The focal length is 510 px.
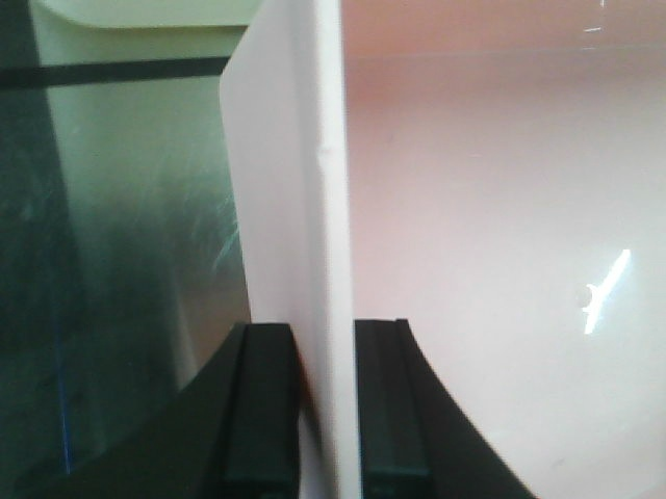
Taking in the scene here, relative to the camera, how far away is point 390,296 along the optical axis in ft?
0.67

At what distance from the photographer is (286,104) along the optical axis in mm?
100

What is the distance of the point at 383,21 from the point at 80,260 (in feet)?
0.68

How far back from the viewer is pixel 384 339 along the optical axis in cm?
9.2

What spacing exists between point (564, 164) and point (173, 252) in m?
0.21

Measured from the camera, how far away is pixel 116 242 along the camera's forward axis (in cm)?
28.8

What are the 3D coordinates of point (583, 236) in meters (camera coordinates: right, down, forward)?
(0.111, 0.004, 0.224)

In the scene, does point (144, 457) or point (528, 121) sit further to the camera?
point (528, 121)

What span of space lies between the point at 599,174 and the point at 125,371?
25.4cm

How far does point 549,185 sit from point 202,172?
7.53 inches

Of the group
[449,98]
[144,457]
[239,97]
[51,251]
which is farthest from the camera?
[51,251]

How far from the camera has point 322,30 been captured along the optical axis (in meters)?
0.08

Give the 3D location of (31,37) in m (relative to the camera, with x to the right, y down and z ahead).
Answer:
(-0.158, -0.102, 0.278)

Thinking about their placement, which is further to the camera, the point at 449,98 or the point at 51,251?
the point at 51,251

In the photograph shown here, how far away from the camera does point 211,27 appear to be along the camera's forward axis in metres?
0.31

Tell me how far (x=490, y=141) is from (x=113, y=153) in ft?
0.68

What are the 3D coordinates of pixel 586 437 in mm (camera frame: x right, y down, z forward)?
(111, 90, 221)

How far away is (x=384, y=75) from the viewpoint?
197 mm

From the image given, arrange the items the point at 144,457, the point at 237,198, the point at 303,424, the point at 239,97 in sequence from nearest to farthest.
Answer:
the point at 144,457 → the point at 303,424 → the point at 239,97 → the point at 237,198

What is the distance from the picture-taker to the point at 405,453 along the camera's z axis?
0.07 m

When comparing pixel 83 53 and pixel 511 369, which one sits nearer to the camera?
pixel 511 369

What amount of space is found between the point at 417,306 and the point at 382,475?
0.14 m

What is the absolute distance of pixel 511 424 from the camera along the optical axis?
0.21 m
